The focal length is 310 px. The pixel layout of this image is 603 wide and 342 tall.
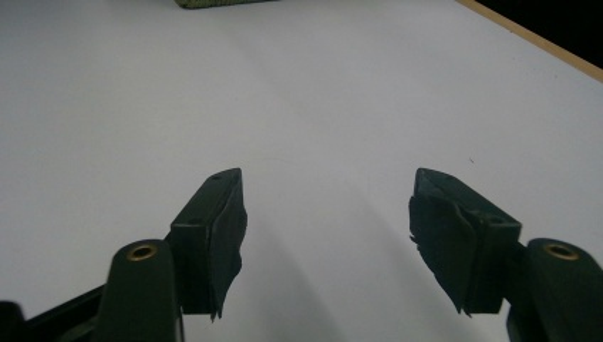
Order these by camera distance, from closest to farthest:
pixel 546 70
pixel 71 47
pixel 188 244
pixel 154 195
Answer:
pixel 188 244 → pixel 154 195 → pixel 71 47 → pixel 546 70

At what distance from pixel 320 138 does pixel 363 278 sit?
0.093 m

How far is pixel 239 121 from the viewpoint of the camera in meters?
0.202

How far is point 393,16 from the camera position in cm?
34.7

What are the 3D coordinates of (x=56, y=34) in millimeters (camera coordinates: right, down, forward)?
(-187, -104, 235)

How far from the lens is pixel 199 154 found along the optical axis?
0.179 metres

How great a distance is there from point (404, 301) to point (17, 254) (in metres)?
0.170

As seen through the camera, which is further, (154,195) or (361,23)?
(361,23)

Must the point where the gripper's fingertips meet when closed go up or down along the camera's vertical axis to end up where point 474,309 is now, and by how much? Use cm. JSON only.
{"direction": "down", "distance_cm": 2.6}

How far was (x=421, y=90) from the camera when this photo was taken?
25.8 centimetres

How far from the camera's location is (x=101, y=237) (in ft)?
0.461

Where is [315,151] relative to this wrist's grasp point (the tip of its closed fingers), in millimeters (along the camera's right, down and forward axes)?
(0, -18, 82)

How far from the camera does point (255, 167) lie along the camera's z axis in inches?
7.07

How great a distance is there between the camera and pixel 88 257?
13.4 centimetres

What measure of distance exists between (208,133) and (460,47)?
10.96 inches

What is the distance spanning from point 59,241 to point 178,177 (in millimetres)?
59

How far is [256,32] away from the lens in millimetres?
281

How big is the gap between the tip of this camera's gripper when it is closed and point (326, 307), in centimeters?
5.8

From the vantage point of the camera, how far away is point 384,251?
15.7 centimetres

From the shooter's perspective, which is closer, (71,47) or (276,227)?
(276,227)

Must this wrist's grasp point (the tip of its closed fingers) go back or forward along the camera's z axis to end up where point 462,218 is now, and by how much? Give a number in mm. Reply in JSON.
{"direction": "back", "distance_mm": 39}

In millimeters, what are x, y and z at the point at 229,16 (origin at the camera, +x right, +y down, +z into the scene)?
(-68, -147, 293)

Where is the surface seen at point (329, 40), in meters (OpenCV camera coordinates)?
(0.027, -0.122, 0.290)

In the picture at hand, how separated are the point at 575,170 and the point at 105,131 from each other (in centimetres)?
31.4

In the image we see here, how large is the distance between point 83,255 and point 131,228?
2.1cm

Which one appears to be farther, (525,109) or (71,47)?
(525,109)

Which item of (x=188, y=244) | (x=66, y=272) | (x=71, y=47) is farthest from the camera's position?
(x=71, y=47)
